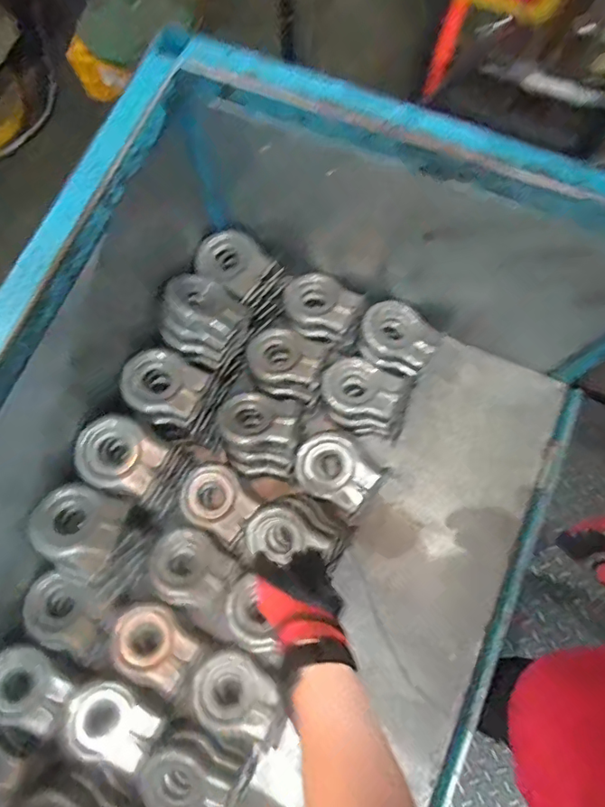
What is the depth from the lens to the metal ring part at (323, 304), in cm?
81.9
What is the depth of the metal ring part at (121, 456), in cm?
69.3
